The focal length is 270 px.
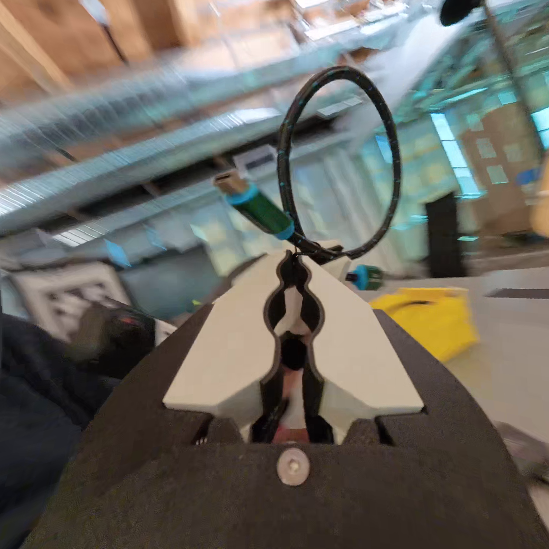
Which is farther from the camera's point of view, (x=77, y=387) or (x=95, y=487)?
(x=77, y=387)

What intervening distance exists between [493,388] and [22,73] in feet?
12.667

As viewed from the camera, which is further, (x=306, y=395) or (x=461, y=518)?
(x=306, y=395)

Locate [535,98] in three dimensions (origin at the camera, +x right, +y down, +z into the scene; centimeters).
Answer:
(362.8, -243.7, 357.3)

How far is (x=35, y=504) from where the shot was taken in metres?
0.218

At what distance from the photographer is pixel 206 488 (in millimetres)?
47

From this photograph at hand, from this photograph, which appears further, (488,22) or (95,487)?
(488,22)

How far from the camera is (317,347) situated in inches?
3.07

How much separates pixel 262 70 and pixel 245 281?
10.768 ft

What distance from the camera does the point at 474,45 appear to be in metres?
3.740

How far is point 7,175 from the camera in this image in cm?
324.9

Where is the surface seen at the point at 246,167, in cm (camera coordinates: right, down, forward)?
(-43.9, -178.9, 465.1)

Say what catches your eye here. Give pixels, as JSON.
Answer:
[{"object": "looped black cable", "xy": [339, 164]}]

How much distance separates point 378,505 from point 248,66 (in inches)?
128.84

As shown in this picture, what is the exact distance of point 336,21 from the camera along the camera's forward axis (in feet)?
9.320

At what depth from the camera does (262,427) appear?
0.237 meters

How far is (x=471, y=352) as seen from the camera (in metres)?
0.448

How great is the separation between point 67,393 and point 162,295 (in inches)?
146.99
